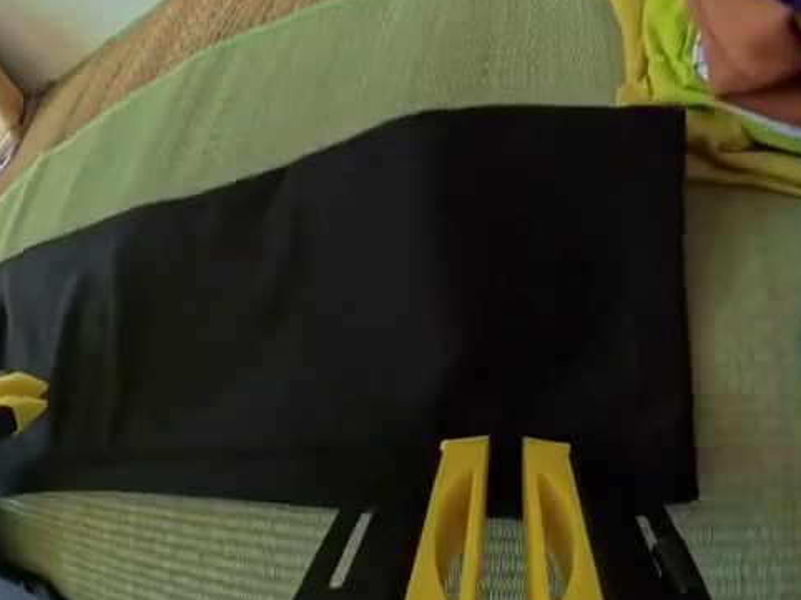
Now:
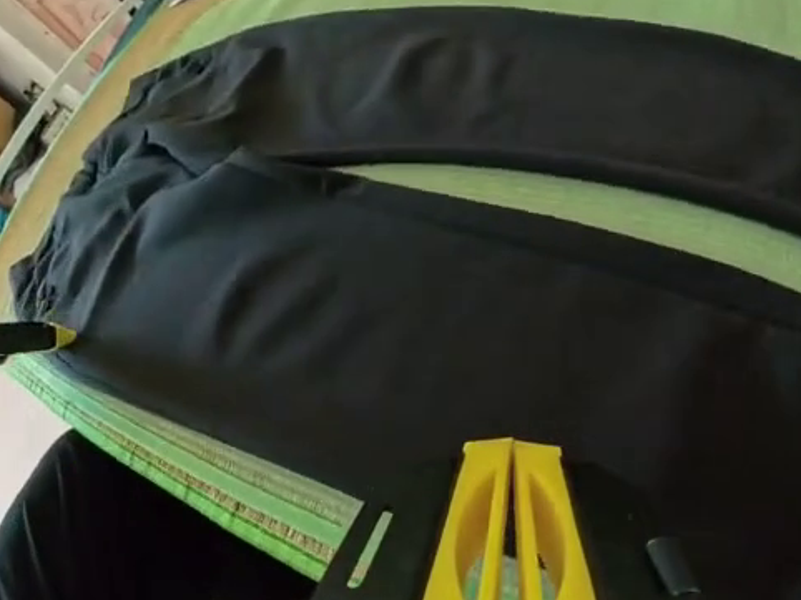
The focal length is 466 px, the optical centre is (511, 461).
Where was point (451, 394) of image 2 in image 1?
out of view
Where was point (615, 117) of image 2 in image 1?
[235, 389]
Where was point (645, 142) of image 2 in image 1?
[264, 431]
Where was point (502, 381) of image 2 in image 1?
out of view
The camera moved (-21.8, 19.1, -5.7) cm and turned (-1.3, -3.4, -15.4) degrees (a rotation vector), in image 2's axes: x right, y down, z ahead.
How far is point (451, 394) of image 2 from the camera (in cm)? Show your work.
Match in image 1: out of view, so can't triangulate
Depth ≈ 28.7 cm
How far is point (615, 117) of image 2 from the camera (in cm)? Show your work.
Match in image 1: (235, 389)
Lens distortion: too large to triangulate
Depth ≈ 31.4 cm
